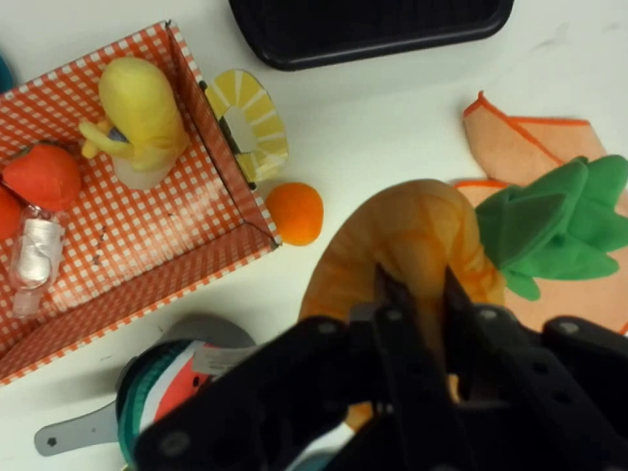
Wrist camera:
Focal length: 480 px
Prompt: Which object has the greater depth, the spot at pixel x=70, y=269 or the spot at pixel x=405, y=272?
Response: spot at pixel x=70, y=269

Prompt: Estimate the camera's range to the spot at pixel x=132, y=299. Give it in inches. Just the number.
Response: 15.0

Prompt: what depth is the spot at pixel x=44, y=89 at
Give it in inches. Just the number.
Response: 13.3

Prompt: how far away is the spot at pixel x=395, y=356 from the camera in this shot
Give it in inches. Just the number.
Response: 4.0

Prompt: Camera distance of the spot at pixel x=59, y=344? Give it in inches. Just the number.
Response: 14.1

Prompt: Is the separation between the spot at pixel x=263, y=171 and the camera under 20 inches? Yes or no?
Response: Yes.

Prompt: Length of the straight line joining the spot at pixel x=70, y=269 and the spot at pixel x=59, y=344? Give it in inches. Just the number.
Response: 3.7

